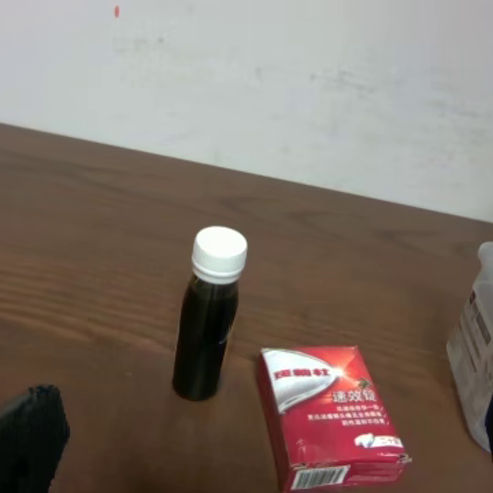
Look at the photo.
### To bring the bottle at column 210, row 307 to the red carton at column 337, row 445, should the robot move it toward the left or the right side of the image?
right

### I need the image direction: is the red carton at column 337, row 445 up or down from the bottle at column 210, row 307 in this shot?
down

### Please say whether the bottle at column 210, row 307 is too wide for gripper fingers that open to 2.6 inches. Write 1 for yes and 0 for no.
0

